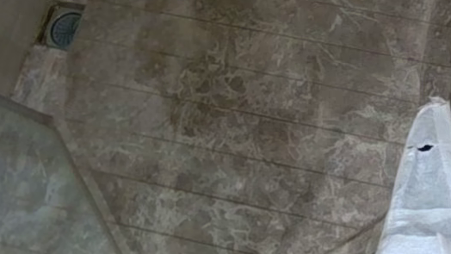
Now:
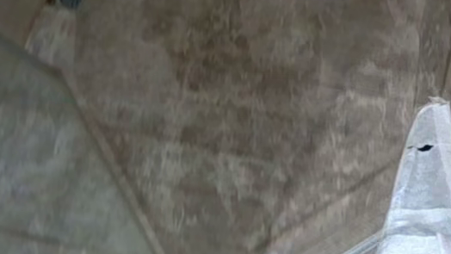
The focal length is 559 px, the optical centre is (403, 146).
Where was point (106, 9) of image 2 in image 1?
[98, 50]
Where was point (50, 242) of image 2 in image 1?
out of view
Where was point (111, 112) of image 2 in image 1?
[104, 158]
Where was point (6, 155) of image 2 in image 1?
out of view
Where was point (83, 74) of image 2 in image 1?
[74, 118]
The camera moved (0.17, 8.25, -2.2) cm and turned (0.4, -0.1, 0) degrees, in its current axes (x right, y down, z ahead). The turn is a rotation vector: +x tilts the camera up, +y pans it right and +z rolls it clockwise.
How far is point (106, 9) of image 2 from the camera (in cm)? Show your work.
Same point in image 1: (98, 50)
Lens distortion: small
Without the rotation = (98, 50) rotated by (-0.4, 0.1, 0) degrees = (100, 54)
Disparity in y = 54 - 9 = 45 px
Pixels from centre = 54 - 146 = -92 px
Depth = (focal length · move down - pixels from centre · move ahead) / disparity = (559 · 8.25 - (-92) · (-2.2)) / 45 = (4611.75 - 202.4) / 45 = 4409.35 / 45 = 98.0 cm
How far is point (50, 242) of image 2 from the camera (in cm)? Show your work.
Same point in image 1: out of view, so can't triangulate
Depth by eye ≈ 86.7 cm
